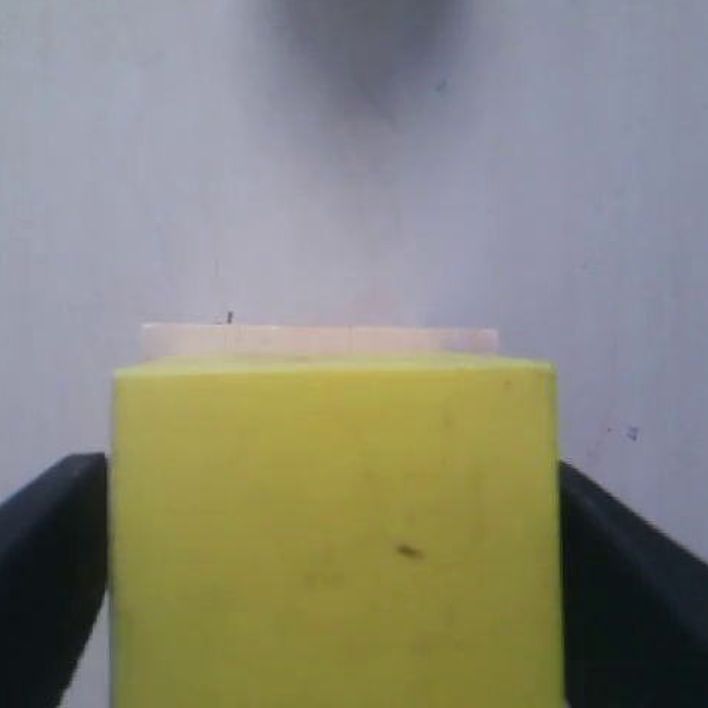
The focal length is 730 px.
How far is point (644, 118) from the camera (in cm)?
24.6
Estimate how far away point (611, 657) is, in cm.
9.0
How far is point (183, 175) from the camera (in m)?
0.235
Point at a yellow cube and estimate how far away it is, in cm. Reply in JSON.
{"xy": [336, 527], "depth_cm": 10.0}
